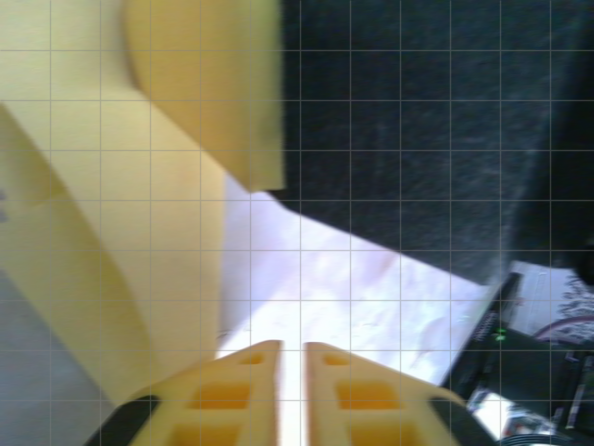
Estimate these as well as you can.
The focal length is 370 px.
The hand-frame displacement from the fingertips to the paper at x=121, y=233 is 3.4 centimetres to the left, 3.9 centimetres up and 0.6 centimetres back.
